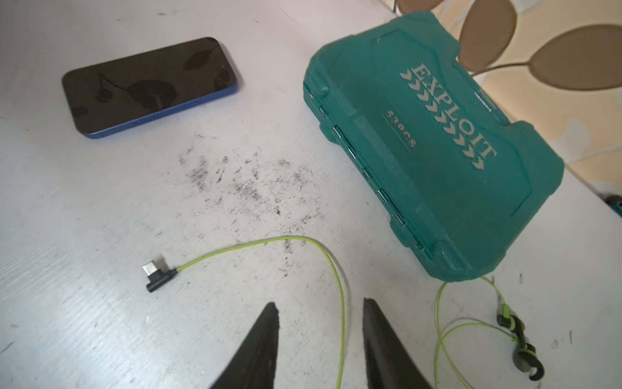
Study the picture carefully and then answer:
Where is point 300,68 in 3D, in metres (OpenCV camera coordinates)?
(-0.020, -0.144, 0.275)

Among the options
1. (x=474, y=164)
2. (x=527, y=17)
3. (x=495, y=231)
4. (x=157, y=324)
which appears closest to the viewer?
(x=157, y=324)

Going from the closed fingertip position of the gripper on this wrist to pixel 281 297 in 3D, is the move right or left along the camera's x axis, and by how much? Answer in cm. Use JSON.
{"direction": "left", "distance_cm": 3.1}

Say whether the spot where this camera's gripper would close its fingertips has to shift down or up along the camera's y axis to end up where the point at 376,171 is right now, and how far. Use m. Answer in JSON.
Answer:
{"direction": "up", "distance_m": 0.067}

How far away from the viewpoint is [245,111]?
240mm

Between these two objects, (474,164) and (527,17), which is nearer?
(474,164)

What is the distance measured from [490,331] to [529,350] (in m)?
0.034

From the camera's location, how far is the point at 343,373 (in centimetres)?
18.3

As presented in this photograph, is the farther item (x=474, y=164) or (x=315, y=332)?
(x=474, y=164)

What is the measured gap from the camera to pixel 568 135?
322 mm

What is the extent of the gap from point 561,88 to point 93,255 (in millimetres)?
551

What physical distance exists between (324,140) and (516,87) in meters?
0.308

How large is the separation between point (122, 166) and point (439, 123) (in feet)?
0.998

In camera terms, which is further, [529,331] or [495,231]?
[529,331]

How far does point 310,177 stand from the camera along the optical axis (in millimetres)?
232

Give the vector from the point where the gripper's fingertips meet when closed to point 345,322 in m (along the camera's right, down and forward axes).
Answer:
(0.026, 0.060, 0.100)

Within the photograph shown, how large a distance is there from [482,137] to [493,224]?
0.285ft

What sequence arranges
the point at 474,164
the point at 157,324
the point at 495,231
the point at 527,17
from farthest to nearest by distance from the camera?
the point at 527,17 > the point at 474,164 > the point at 495,231 > the point at 157,324

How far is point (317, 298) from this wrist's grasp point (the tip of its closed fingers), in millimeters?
109

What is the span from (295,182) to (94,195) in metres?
0.174

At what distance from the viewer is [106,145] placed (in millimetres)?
200

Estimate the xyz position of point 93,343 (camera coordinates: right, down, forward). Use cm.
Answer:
(-16.1, 10.3, 15.7)

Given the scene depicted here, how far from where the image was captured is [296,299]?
19.3cm

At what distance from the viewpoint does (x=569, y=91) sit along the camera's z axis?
0.290 metres

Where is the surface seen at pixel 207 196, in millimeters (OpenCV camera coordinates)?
(-102, 5, 204)

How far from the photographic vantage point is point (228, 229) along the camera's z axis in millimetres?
199

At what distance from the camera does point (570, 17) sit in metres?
0.249
